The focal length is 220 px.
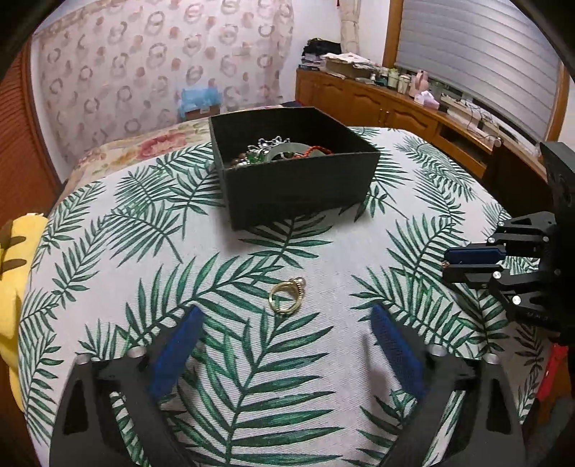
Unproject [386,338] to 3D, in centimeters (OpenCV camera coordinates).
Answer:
(4.7, 4.5, 9.1)

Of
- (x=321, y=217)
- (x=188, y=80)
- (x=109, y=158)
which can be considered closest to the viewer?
(x=321, y=217)

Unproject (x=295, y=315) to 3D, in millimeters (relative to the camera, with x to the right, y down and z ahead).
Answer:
(5, 43, 131)

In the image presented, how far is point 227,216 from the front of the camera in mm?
183

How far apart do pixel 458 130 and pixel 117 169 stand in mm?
1733

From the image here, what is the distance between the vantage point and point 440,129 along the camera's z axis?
0.914m

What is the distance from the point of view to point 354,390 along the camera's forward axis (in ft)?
0.332

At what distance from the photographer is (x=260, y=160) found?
19.4cm

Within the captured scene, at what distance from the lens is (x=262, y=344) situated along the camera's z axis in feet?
0.387

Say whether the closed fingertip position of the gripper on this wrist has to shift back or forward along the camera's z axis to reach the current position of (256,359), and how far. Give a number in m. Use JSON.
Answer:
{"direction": "back", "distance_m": 0.019}

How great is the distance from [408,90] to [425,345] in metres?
1.839

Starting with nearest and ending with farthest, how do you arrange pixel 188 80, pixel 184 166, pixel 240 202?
pixel 240 202 < pixel 184 166 < pixel 188 80

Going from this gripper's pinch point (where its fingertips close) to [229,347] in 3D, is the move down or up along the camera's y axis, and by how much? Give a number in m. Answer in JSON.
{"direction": "down", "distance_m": 0.024}

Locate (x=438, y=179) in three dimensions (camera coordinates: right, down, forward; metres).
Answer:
(0.225, -0.098, 0.262)

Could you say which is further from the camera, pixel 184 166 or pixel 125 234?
pixel 184 166

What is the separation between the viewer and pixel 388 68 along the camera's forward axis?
126.3cm

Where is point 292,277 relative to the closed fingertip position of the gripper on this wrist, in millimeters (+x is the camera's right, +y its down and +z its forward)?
(4, -12, 18)

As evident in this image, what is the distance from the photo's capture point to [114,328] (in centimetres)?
11.0

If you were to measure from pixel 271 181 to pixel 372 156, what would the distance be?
0.085m

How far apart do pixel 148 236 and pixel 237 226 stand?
0.263 feet

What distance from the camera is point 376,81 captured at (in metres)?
1.301

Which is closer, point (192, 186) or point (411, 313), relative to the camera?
point (411, 313)

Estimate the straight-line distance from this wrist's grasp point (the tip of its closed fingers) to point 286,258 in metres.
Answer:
0.037

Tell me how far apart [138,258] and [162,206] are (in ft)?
0.203

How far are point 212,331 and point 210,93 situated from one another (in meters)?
2.050

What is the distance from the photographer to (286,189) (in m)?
0.157
